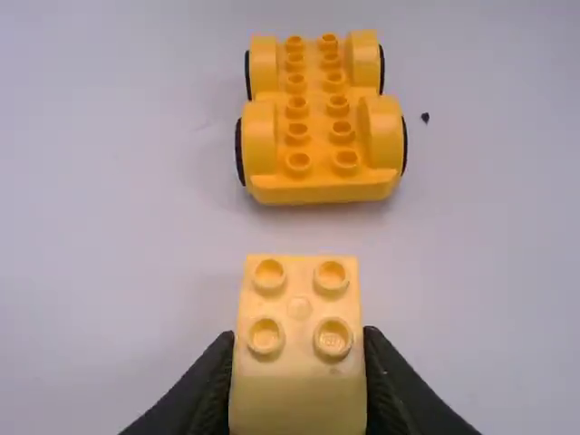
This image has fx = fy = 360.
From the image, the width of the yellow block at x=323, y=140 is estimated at 2.2 inches.
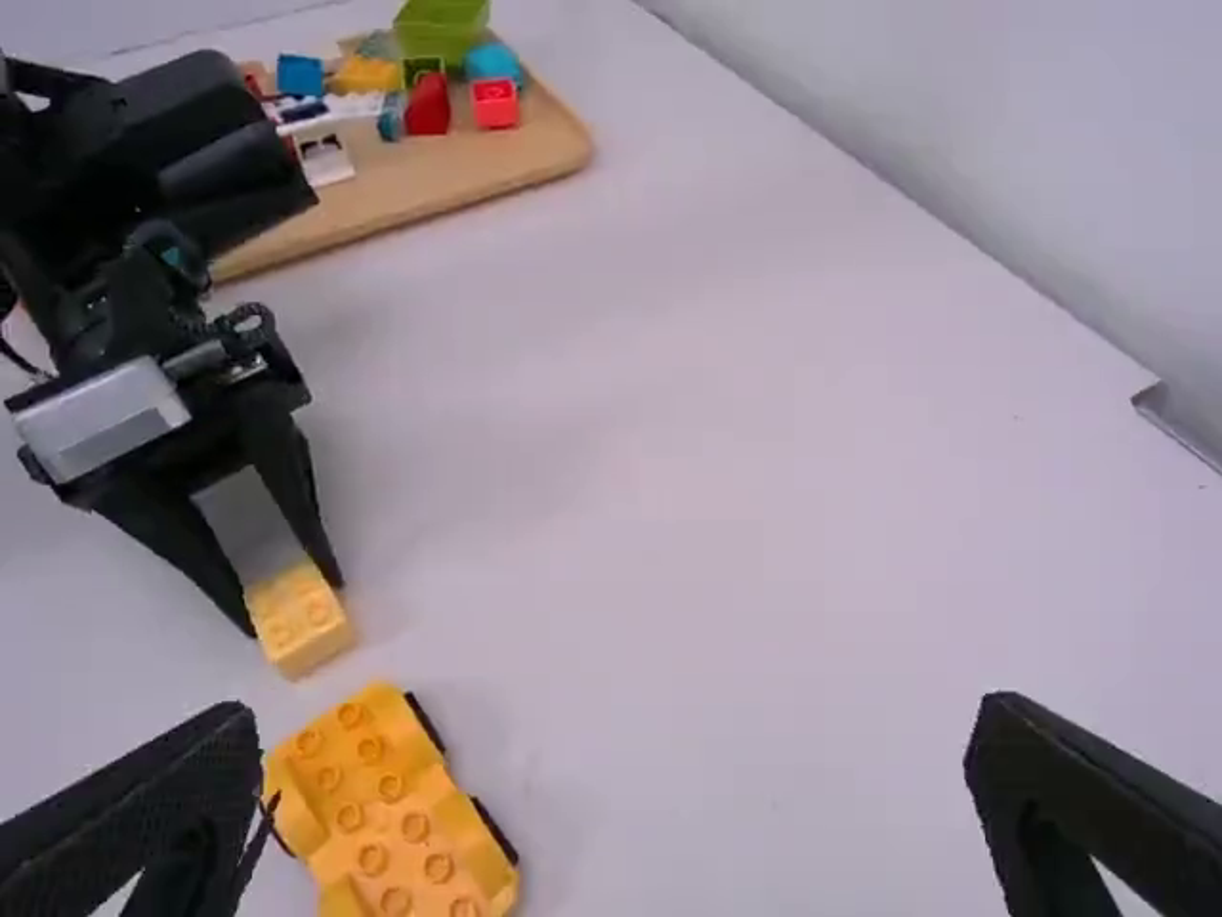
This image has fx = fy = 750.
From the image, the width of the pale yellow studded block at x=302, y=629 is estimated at 1.3 inches.
